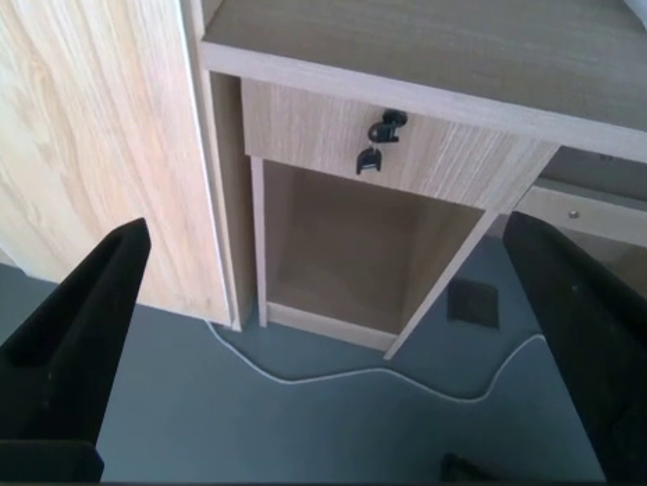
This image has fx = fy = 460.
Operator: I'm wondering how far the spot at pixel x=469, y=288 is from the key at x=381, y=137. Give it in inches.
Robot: about 31.3 in
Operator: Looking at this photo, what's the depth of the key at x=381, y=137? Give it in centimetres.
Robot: about 42.5 cm
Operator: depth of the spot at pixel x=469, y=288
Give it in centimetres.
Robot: about 113.1 cm
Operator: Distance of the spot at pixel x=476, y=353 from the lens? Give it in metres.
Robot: about 1.049 m
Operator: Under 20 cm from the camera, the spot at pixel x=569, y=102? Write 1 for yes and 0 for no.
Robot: 0
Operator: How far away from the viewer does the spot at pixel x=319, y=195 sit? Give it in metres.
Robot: about 1.048 m
